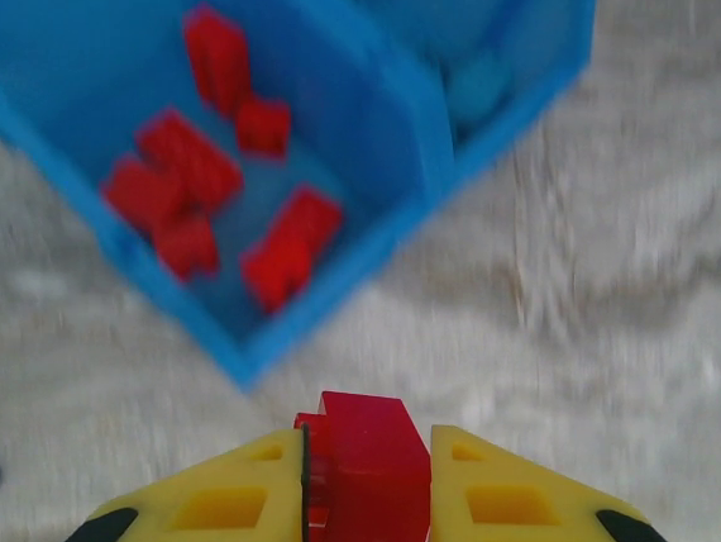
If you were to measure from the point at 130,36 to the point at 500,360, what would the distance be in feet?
1.05

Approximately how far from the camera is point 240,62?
0.975ft

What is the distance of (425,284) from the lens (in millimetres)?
326

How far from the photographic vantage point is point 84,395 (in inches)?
10.81

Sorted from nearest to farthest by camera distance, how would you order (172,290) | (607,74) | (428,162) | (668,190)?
(172,290) < (428,162) < (668,190) < (607,74)

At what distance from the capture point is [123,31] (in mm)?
315

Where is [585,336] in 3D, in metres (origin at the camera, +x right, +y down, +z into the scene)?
(0.151, 0.044, 0.332)

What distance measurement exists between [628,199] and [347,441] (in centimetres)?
36.1

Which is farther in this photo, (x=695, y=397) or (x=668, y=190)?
(x=668, y=190)

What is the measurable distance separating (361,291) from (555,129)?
8.01 inches

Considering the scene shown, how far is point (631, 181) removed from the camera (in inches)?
14.85

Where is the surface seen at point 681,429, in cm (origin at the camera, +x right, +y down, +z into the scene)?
(21.0, 10.4, 32.2)

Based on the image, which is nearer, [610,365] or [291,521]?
[291,521]

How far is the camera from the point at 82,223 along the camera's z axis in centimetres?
30.4

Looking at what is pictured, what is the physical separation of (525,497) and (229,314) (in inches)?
9.80

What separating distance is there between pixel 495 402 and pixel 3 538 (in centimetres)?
27.8

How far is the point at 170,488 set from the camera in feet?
0.23

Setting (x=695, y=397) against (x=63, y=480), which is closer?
(x=63, y=480)

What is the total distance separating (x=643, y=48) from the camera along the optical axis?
423 millimetres

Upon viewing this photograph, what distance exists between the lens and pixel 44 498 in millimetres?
257

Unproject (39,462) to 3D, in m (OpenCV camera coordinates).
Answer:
(-0.172, 0.103, 0.261)

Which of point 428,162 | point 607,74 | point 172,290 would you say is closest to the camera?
point 172,290

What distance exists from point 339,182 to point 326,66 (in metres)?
0.09
